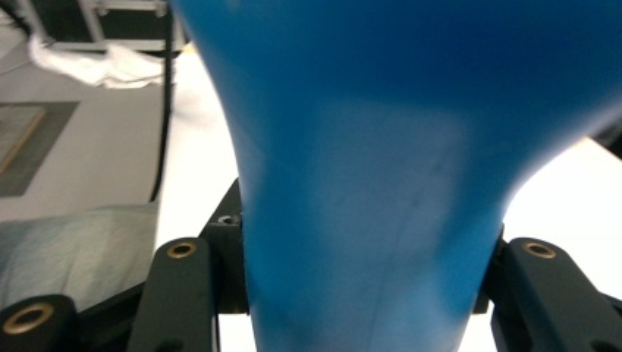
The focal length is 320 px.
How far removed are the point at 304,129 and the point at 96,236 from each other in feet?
1.379

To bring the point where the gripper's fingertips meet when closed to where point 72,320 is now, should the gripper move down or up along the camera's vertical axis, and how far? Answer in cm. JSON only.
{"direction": "down", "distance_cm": 2.0}

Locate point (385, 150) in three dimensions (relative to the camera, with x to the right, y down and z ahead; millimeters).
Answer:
(11, -4, 46)

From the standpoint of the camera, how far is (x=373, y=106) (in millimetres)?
42

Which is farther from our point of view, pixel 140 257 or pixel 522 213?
pixel 140 257

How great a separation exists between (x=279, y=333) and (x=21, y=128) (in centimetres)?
189.9

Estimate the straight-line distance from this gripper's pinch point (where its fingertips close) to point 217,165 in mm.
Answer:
249

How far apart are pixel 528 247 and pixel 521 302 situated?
1.7cm

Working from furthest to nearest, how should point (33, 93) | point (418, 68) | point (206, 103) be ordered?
point (33, 93) > point (206, 103) > point (418, 68)

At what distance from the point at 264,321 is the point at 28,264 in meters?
0.392

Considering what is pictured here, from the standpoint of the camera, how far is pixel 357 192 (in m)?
0.051

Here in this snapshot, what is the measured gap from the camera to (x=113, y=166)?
132.2 centimetres

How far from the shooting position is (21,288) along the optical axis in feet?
1.070

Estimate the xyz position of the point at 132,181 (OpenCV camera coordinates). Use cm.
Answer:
(-71.0, 2.3, 126.8)

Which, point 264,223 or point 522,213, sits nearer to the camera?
point 264,223

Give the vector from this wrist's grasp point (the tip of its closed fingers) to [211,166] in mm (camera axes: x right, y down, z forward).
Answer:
(-112, -16, 221)

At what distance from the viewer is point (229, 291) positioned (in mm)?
82

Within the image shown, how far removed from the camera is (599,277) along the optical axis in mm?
278

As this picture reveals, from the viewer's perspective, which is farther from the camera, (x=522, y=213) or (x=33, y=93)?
(x=33, y=93)

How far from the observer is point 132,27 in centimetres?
196.3

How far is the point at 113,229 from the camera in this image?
15.15 inches

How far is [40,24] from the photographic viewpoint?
1.826 metres

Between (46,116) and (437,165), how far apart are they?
1989mm

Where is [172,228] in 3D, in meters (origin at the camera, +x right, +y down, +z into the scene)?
(-0.119, 0.046, 0.275)

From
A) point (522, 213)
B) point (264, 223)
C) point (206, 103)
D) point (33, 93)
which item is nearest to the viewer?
point (264, 223)

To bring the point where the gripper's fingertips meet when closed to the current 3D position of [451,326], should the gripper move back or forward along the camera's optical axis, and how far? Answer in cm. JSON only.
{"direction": "back", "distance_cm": 3.6}

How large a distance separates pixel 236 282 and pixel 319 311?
0.081 feet
